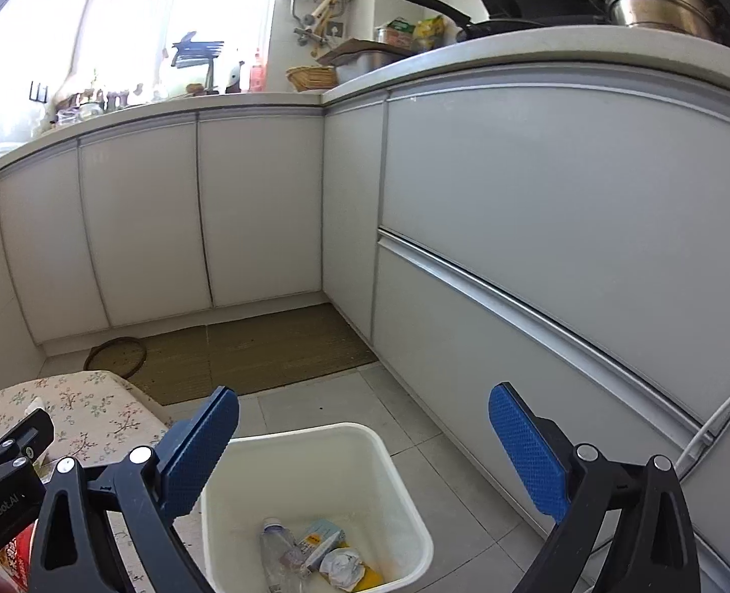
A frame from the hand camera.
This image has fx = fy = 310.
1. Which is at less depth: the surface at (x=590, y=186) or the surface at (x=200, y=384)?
That would be the surface at (x=590, y=186).
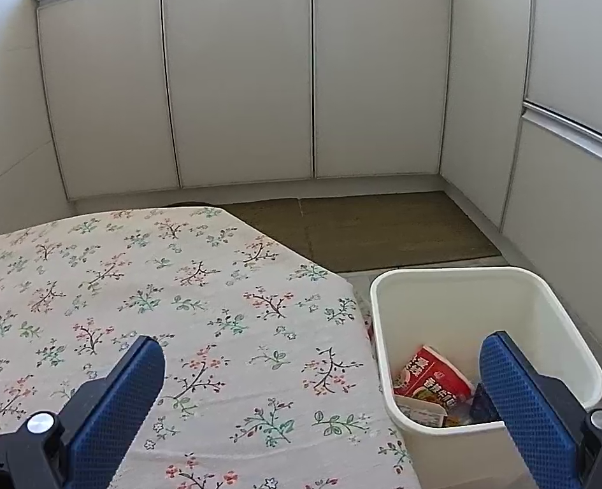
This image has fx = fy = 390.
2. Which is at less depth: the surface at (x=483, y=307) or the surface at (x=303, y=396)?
That would be the surface at (x=303, y=396).
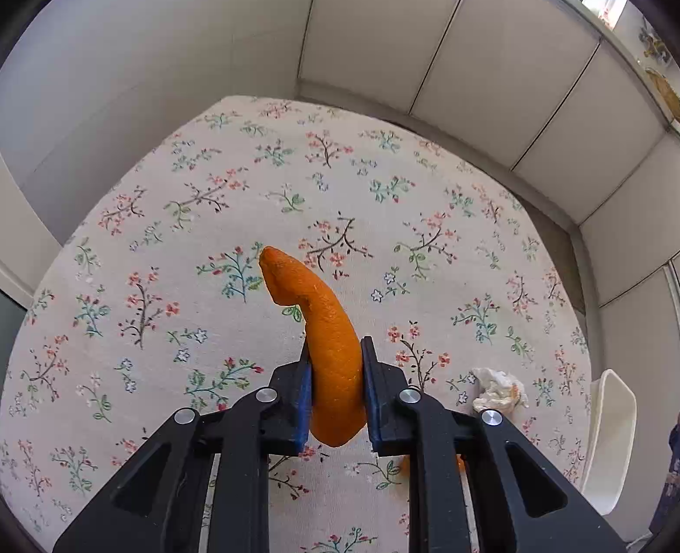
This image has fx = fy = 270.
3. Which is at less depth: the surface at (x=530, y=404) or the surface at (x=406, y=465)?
That would be the surface at (x=406, y=465).
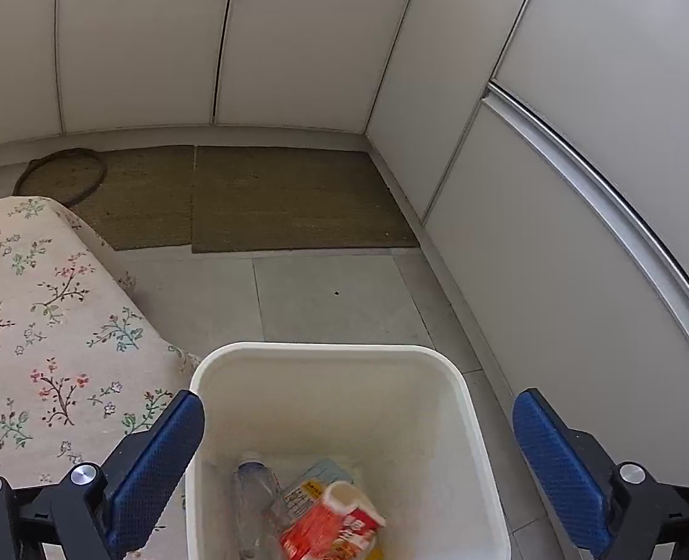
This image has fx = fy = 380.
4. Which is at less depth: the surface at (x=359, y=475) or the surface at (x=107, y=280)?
That would be the surface at (x=107, y=280).
